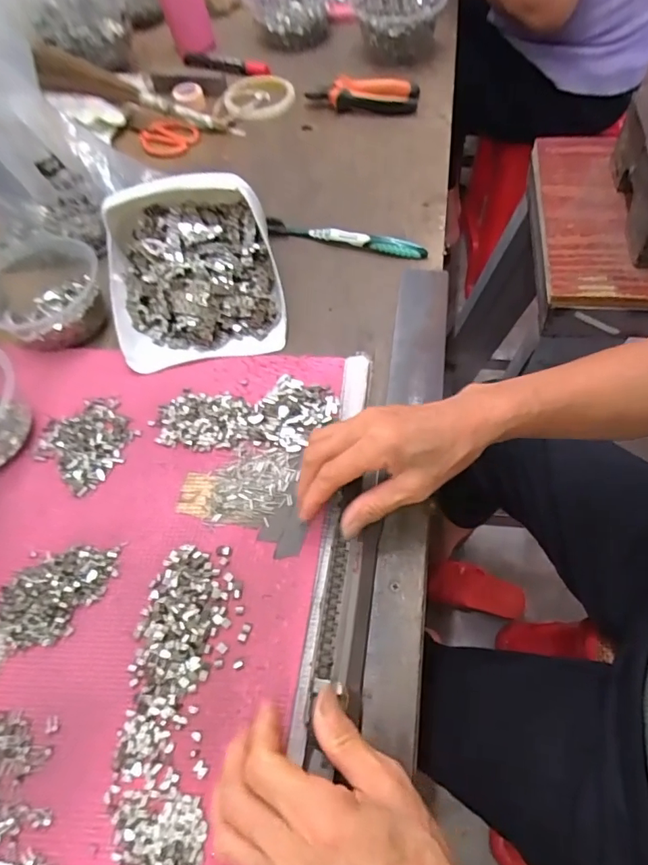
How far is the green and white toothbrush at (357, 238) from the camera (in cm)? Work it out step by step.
Opposite edges: (266, 224), (428, 253)
Actual span across the line of sight: about 17.7 cm
Span in pixels = sqrt((428 - 266)^2 + (253 - 224)^2) = 165 px
Focal length: about 500 px
Depth = focal length * actual span / span in pixels = 500 * 17.7 / 165 = 53.6 cm
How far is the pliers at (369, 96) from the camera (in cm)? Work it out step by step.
Opposite edges: (305, 95), (419, 96)
Actual span across the line of sight: about 15.1 cm
Span in pixels = sqrt((419 - 305)^2 + (96 - 95)^2) = 114 px
Depth = focal length * actual span / span in pixels = 500 * 15.1 / 114 = 66.2 cm
